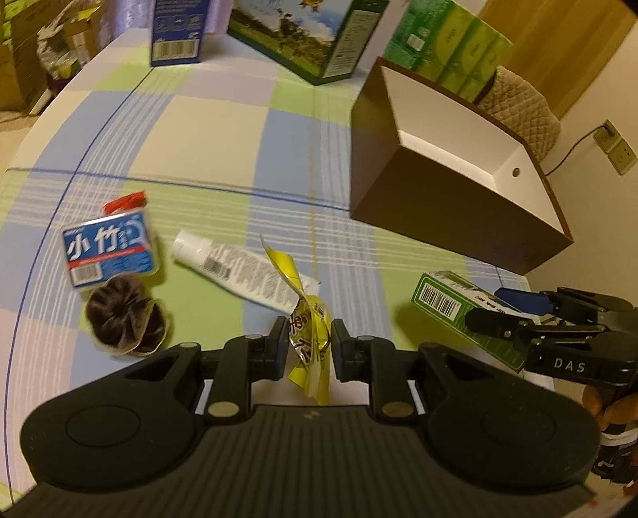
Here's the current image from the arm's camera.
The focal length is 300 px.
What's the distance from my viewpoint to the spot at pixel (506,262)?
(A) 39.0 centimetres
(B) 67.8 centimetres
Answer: A
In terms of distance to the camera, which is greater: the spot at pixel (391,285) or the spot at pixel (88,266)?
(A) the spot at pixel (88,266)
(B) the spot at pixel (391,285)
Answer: B
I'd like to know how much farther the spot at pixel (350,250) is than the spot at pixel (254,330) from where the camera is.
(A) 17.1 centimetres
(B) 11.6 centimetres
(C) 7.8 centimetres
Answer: C
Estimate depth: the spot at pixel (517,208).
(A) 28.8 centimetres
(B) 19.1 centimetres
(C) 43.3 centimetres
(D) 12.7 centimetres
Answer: A
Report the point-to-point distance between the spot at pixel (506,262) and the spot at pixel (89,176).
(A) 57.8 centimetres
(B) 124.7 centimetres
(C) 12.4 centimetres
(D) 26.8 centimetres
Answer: A
